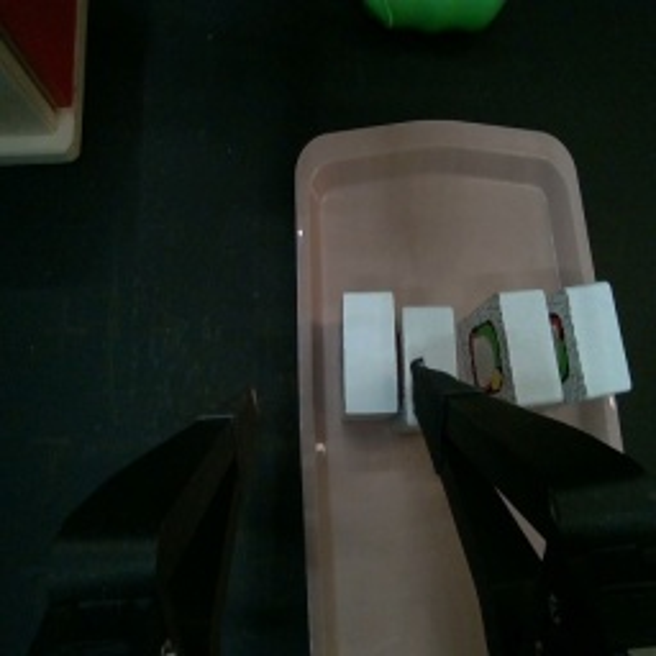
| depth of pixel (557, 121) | 0.223 m |
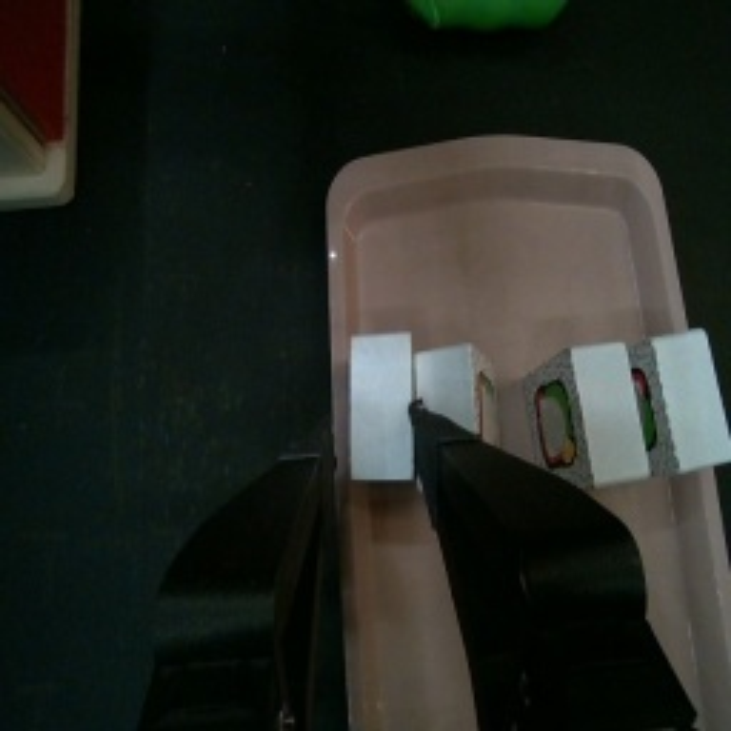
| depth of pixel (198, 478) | 0.176 m |
